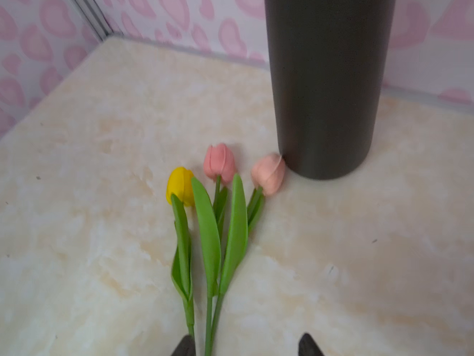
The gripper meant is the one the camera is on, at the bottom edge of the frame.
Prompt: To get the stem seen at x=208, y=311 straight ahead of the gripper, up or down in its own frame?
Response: down

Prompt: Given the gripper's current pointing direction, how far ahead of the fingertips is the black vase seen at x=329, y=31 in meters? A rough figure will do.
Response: 0.11 metres

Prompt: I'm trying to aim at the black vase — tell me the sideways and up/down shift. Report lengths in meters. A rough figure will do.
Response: right: 0.05 metres / up: 0.11 metres

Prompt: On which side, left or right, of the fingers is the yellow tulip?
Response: left

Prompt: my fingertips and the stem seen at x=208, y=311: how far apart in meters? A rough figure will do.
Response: 0.14 metres

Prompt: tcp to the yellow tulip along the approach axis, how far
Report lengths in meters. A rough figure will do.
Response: 0.19 metres

